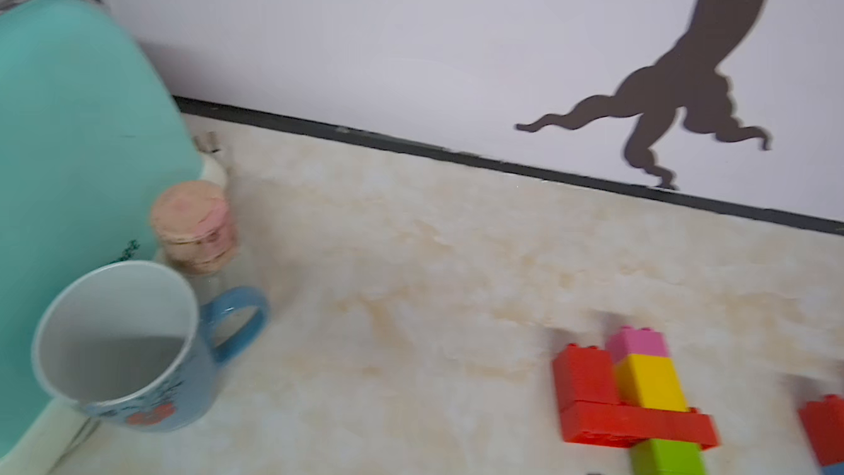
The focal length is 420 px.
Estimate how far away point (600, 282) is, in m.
0.392
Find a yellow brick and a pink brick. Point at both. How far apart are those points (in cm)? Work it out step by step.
Yellow brick: at (646, 377), depth ≈ 31.3 cm
Pink brick: at (633, 340), depth ≈ 32.8 cm
Difference in the image plane ≈ 2.3 cm
Depth difference = 32.8 - 31.3 = 1.5 cm
Distance = √(difference in the image plane² + depth difference²) = √(2.3² + 1.5²) = 2.7 cm
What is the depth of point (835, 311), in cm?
38.7
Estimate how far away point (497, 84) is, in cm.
43.6
